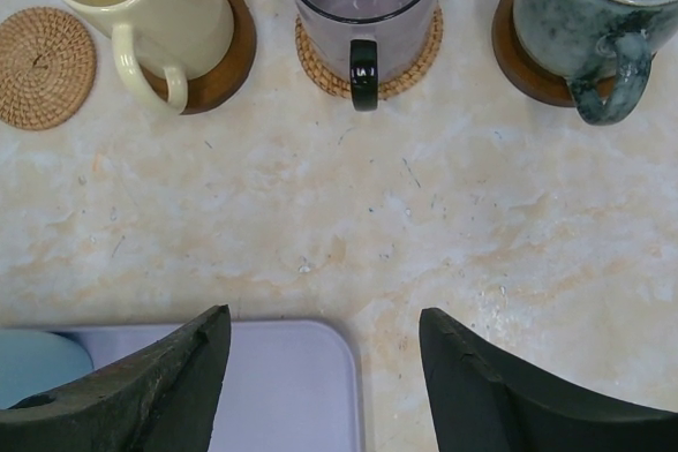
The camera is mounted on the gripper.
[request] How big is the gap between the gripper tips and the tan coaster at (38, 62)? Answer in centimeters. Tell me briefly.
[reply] 35.1cm away.
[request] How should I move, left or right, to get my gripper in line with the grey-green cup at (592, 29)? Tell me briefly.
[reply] It's right for the grey-green cup at (592, 29).
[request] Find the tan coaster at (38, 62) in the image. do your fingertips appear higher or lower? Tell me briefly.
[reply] In the image, the fingertips appear lower than the tan coaster at (38, 62).
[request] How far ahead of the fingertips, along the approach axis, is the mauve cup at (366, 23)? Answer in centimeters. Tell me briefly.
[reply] About 16.5cm, forward only.
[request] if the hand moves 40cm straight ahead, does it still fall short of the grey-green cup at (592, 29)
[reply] no
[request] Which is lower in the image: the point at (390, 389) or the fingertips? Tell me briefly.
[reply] In the image, the point at (390, 389) appears lower than the fingertips.
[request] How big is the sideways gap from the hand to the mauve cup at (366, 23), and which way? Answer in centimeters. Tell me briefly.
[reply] Roughly 2.0cm right for the mauve cup at (366, 23).
